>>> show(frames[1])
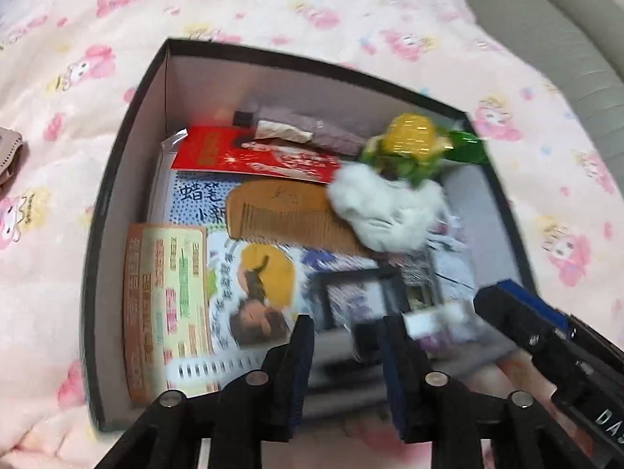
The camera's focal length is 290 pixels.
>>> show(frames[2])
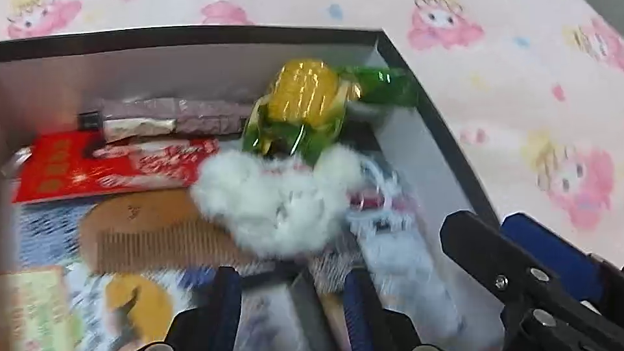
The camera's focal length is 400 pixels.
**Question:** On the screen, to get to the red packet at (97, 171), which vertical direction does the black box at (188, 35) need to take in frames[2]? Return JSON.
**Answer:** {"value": "down"}

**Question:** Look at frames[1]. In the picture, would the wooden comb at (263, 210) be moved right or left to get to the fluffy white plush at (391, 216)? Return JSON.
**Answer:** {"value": "right"}

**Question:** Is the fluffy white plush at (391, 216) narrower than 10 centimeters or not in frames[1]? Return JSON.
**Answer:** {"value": true}

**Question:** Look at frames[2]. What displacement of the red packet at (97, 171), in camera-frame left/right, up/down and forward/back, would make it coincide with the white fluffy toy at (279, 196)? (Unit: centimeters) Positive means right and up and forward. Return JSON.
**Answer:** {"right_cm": 11.5, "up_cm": -1.4, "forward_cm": -2.7}

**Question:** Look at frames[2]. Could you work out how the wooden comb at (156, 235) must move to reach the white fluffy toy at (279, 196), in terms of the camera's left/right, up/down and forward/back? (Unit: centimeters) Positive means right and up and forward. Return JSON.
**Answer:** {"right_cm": 6.9, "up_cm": 2.3, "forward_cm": -1.0}

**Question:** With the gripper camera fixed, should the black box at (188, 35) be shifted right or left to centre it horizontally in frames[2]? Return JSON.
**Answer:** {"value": "right"}

